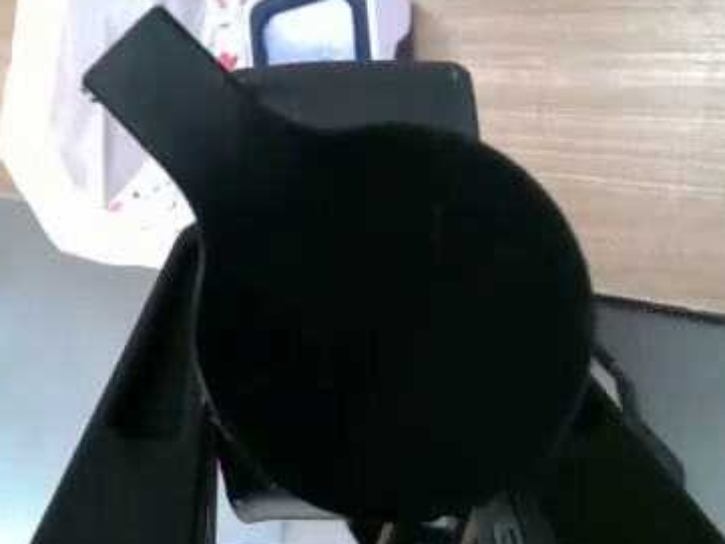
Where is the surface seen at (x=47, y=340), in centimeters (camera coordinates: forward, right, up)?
(165.7, -84.6, -18.4)

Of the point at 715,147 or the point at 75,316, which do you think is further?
the point at 75,316

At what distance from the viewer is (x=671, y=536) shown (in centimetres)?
7.6

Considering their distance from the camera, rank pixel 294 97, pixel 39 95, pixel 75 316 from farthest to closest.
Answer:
pixel 75 316, pixel 39 95, pixel 294 97

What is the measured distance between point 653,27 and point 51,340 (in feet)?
5.373

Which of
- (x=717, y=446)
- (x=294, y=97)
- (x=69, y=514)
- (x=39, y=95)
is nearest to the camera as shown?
(x=69, y=514)

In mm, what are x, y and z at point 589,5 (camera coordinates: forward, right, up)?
(405, 130, 156)

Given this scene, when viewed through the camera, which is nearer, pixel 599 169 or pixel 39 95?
pixel 599 169

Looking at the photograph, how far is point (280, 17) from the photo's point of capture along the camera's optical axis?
42.0 centimetres

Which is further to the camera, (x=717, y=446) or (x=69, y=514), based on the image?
(x=717, y=446)

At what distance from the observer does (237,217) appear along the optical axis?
66 millimetres

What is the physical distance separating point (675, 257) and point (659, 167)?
0.167 ft

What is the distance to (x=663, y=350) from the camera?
1.101 m

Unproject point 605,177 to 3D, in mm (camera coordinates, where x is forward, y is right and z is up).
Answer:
(403, 138, 55)

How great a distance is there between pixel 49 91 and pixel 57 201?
0.122 meters

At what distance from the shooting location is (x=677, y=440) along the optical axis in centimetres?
109.5

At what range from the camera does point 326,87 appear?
0.344ft

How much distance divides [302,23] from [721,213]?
0.864ft

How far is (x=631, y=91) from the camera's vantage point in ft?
1.302

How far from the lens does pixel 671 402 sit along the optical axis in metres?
1.096

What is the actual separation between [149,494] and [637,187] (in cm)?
37.6

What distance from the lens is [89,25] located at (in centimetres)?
55.1

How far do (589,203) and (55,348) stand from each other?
5.179ft
